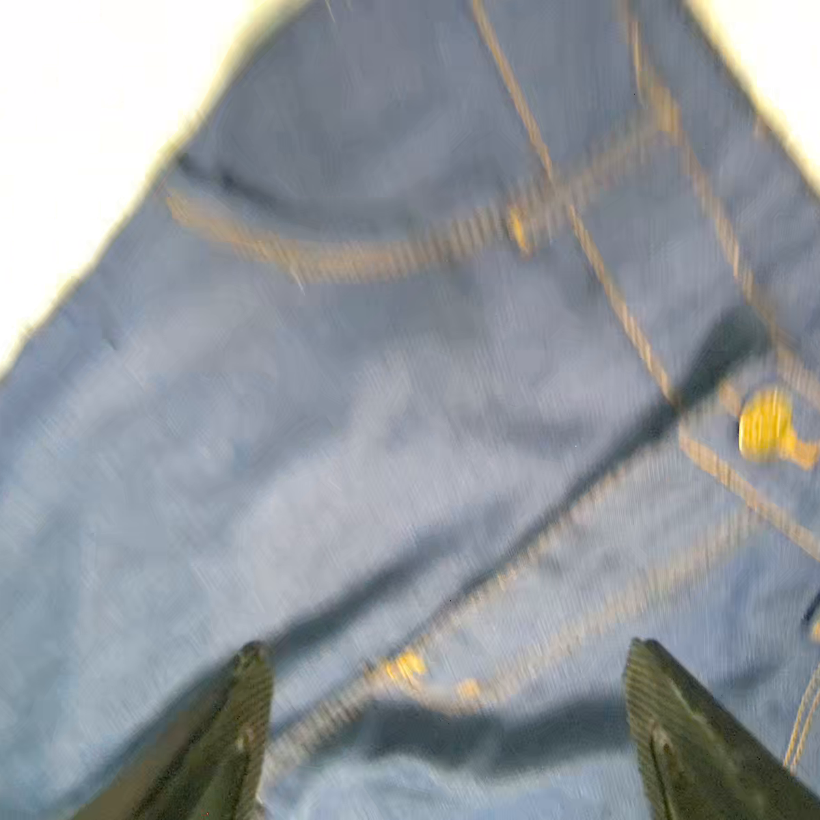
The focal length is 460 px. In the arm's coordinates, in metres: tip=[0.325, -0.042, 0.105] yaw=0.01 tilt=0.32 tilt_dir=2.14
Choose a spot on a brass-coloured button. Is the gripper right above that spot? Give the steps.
Brass-coloured button: at (762, 425)
Going straight down, the gripper lands at: (479, 489)
Offset right in the image: about 0.103 m
Offset up in the image: about 0.030 m
Image right, in the arm's axes = (cos(yaw), sin(yaw)) = (cos(0.01), sin(0.01)) = (1.000, 0.010)
Image up, in the arm's axes = (-sin(yaw), cos(yaw)) = (-0.010, 1.000)
Move = offset right * image right + offset up * image up = 0.103 * (1.000, 0.010) + 0.030 * (-0.010, 1.000) = (0.103, 0.031) m
Goal = tip + move = (0.325, -0.042) + (0.103, 0.031) = (0.428, -0.011) m
Length of the move = sqrt(0.103^2 + 0.031^2) = 0.108 m
Lined up (within 0.02 m)? 0.108 >= 0.02, so no
